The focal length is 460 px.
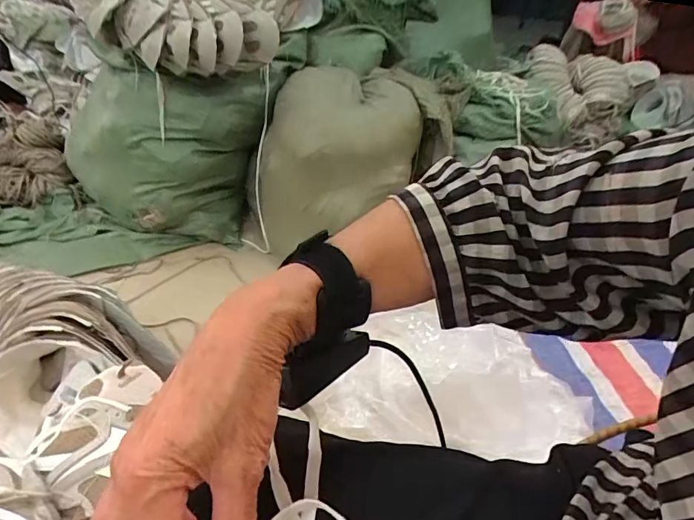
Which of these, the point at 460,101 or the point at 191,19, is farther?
the point at 460,101

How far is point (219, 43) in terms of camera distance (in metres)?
1.026

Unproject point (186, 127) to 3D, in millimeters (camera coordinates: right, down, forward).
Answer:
(-409, -337, 1169)

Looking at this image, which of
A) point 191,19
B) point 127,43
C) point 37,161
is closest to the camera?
point 191,19

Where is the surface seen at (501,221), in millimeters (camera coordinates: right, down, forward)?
(92, -23, 272)

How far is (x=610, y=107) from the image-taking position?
160.5cm

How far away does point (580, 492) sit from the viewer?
303 millimetres

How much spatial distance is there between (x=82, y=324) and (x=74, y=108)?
1939 mm

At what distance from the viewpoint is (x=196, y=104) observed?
1138 millimetres

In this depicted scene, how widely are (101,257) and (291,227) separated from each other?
62.4 cm

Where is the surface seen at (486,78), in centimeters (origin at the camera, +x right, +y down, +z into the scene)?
(37.9, -49.4, 124.8)

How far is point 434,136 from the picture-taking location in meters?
1.220

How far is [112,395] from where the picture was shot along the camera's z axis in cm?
44.8

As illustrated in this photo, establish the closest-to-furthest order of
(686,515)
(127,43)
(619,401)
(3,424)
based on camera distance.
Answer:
(686,515) < (3,424) < (619,401) < (127,43)

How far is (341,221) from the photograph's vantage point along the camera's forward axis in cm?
114.9

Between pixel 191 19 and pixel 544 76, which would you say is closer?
pixel 191 19

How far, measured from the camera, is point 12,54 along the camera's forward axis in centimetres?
224.6

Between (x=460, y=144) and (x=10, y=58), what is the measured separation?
2346 mm

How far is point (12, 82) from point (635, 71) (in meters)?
2.771

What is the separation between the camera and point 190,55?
105.1 cm

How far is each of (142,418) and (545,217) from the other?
23.5 cm

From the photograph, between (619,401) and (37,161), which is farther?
(37,161)

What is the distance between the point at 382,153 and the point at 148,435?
1.065 meters
